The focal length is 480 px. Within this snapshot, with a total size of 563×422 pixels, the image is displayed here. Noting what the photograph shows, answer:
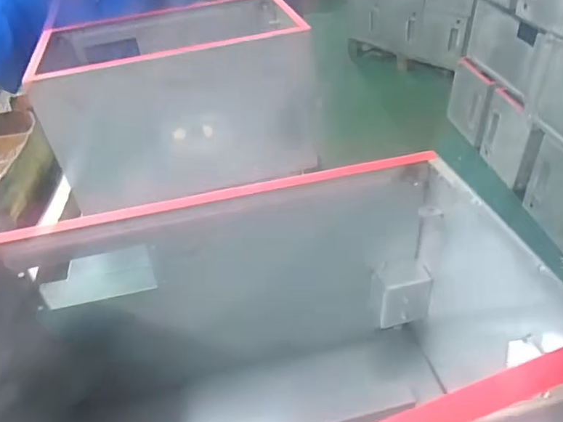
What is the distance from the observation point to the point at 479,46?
6.963 ft

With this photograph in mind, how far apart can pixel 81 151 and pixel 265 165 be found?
0.369 metres

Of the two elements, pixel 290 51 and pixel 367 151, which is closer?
pixel 290 51

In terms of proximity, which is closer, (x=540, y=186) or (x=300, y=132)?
(x=300, y=132)

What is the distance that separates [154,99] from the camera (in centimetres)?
94.1

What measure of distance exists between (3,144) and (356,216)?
89.8 centimetres

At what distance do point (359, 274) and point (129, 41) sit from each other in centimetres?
79.9

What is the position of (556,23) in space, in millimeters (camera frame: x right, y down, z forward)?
(879, -599, 1542)

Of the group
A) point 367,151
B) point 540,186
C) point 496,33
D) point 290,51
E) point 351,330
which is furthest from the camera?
point 367,151

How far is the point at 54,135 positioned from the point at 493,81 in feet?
5.804

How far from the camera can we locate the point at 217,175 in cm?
101.3

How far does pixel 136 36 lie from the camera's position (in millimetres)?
1110

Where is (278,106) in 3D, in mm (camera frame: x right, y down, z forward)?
(-6, -219, 1002)

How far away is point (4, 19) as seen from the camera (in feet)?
3.665

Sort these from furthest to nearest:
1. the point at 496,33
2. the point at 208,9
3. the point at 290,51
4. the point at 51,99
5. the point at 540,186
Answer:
the point at 496,33, the point at 540,186, the point at 208,9, the point at 290,51, the point at 51,99

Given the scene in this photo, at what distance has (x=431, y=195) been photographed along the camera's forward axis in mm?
568

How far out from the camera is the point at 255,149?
3.325 ft

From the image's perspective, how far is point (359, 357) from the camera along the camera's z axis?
740 mm

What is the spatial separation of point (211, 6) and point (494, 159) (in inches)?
55.39

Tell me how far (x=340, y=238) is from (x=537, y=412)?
0.365m

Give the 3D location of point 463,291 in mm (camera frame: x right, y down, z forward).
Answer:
(214, 95, 558)

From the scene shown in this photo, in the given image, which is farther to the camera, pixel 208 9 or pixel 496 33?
pixel 496 33

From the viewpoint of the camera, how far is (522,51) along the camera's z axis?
6.078ft
